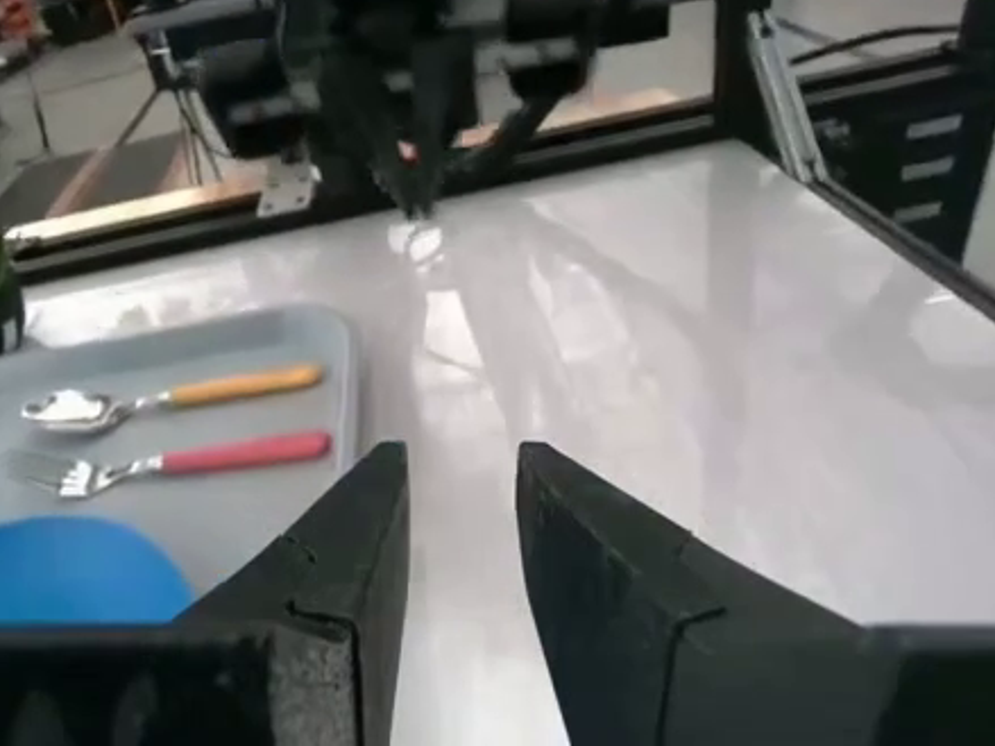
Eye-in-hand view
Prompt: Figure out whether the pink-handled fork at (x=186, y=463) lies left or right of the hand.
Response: left

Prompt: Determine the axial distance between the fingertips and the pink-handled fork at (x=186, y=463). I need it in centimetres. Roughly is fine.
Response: 28 cm

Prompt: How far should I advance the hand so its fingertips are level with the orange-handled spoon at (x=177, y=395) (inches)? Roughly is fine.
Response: 13 in

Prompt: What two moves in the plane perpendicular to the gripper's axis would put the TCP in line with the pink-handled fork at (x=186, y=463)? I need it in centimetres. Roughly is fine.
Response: 13 cm left, 16 cm down

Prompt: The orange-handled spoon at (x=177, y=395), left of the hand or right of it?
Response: left

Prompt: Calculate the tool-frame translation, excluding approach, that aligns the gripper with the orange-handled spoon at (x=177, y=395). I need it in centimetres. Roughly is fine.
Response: 15 cm left, 14 cm down

